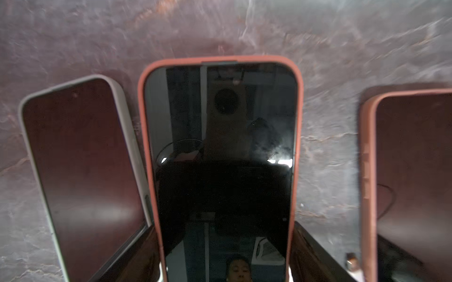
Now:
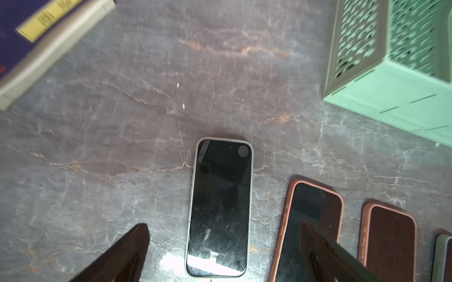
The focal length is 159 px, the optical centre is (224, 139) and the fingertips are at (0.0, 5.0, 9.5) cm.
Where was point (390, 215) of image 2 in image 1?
[419, 102]
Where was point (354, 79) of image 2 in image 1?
out of view
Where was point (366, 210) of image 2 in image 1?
[366, 113]
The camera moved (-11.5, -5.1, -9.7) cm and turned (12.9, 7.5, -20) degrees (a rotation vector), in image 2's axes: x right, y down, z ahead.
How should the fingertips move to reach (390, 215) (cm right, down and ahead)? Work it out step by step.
Match in image 1: (419, 102)
Lens distortion: small
With the camera's turn undone = (419, 102) rotated by (-12.9, -7.5, 20) degrees = (372, 197)
Parallax in x = 372 − 390 = -18 px
Pixels from centre = 372 − 224 = 148 px
Depth = (focal length × move right − pixels from centre × move ahead) ÷ parallax = (159 × (-11.5) − 148 × (-9.7)) ÷ (-18) = (-1828.5 − (-1435.6)) ÷ (-18) = -392.9 ÷ (-18) = 21.8 cm
Right of the camera ≈ 22.9 cm
Down from the camera ≈ 9.7 cm
Offset = (right, down, depth) − fingertips = (22.9, 9.7, 21.8) − (0.0, 5.0, 9.5) = (22.9, 4.7, 12.3) cm
Between the fingers? no
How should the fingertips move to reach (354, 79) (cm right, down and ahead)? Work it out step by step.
Match in image 1: out of view, so can't triangulate
Depth ≈ 19.2 cm
Right of the camera ≈ 15.9 cm
Down from the camera ≈ -6.9 cm
Offset = (right, down, depth) − fingertips = (15.9, -6.9, 19.2) − (0.0, 5.0, 9.5) = (15.9, -11.9, 9.7) cm
Between the fingers? no
